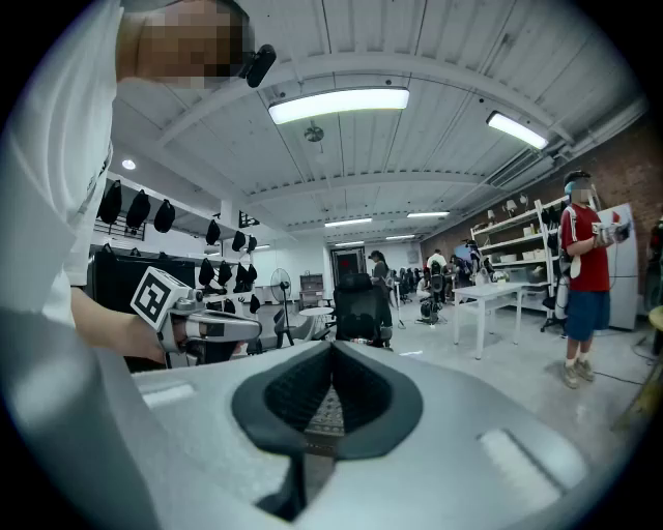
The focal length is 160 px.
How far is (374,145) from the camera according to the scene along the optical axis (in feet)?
6.14

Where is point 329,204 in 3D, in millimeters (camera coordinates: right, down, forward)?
(-119, -1433, 3595)

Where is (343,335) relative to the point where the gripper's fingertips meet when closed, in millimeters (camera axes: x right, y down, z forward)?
(94, 685, 1400)

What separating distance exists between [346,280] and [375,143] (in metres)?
1.93

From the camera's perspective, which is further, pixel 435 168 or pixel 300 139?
pixel 435 168

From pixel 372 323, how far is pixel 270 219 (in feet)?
11.50

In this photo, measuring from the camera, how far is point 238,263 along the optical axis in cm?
174.1

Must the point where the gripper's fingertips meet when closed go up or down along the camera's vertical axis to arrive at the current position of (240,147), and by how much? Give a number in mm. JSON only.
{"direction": "up", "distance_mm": 1603}

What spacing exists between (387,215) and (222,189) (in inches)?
157.69

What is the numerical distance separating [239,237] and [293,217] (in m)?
2.57

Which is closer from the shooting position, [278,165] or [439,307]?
[278,165]

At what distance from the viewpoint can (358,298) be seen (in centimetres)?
153.7

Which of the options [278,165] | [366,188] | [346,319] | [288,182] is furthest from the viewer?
[366,188]

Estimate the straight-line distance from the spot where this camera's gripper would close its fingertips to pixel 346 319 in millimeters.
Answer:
1522

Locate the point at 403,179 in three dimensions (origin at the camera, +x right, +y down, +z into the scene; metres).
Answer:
(1.231, -1.518, 2.463)

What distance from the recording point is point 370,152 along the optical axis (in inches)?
79.37

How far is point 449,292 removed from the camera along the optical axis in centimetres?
432.2

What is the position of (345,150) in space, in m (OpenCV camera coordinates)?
(0.153, -1.647, 1.961)

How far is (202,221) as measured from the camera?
1278 mm

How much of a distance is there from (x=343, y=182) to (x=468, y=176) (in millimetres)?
2623

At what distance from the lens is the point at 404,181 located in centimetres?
247.3

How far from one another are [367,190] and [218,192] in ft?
9.21

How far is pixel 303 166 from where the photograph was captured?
87.08 inches

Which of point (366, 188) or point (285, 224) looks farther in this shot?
point (285, 224)

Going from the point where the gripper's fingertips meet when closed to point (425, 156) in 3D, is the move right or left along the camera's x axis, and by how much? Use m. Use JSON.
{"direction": "right", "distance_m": 1.493}

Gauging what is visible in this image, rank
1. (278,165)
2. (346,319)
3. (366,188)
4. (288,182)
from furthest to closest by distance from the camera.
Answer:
(366,188), (288,182), (278,165), (346,319)

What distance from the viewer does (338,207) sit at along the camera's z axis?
3.79 m
